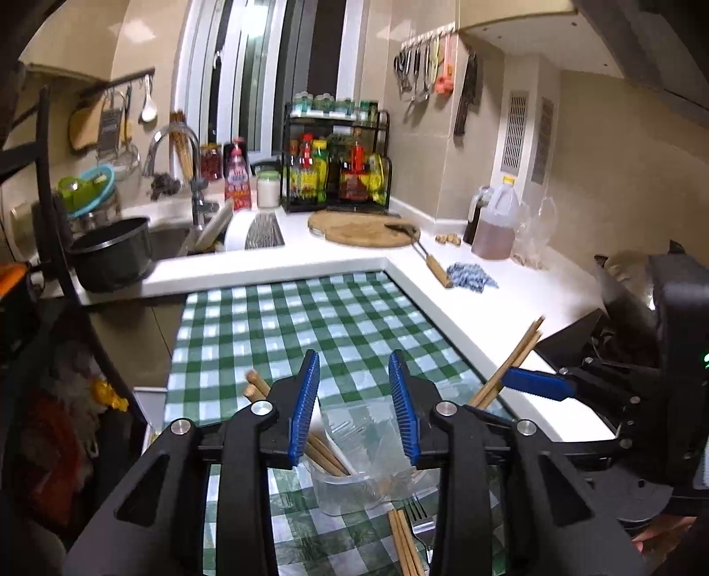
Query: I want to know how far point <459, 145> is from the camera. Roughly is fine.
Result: Estimated at 27 inches.
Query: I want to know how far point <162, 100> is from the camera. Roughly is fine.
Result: Estimated at 26 inches.
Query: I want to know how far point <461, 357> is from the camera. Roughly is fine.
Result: Estimated at 18 inches.
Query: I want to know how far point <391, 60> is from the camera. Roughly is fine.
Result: Estimated at 33 inches.
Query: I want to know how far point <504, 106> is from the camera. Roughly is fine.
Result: Estimated at 26 inches.
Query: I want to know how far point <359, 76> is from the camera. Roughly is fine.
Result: Estimated at 36 inches.
